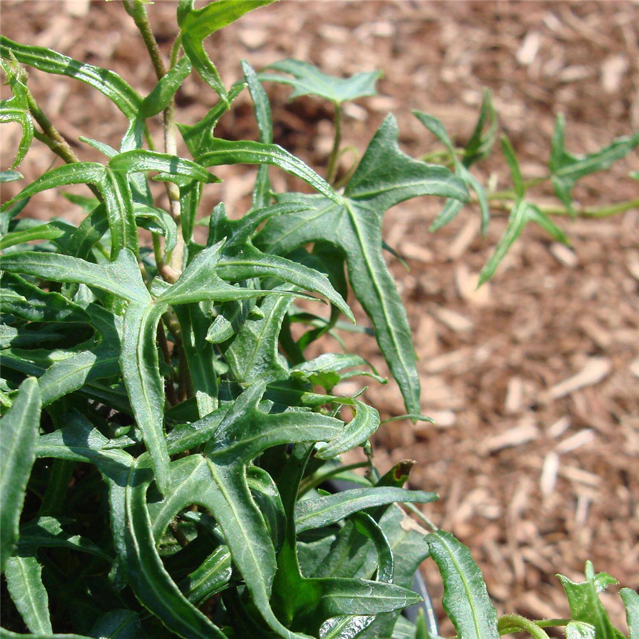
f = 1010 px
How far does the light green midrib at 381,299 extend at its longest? approx. 5.3 cm
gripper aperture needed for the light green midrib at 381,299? approx. 0.1 cm
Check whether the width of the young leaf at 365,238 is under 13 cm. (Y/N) Y
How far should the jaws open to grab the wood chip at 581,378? approx. 0.8 cm
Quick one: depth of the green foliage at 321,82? approx. 31.6 cm
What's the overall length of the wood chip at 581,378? approx. 3.6 cm
